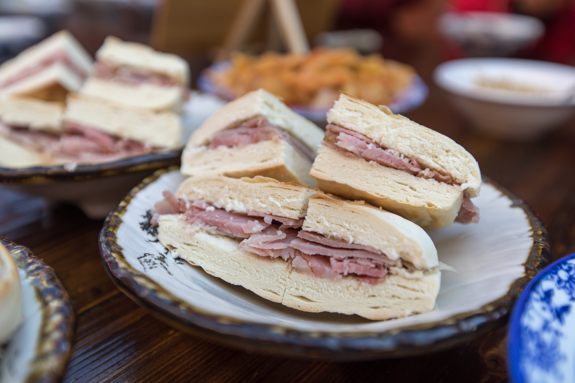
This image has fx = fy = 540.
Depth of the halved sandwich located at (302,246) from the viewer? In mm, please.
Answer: approximately 244 millimeters
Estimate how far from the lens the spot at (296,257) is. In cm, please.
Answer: approximately 24.5 centimeters
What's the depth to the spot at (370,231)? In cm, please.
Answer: approximately 23.3 centimeters
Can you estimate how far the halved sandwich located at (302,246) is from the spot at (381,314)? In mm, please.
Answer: approximately 45 millimeters
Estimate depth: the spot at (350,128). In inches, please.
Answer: approximately 10.1 inches
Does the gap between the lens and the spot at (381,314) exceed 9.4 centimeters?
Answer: yes
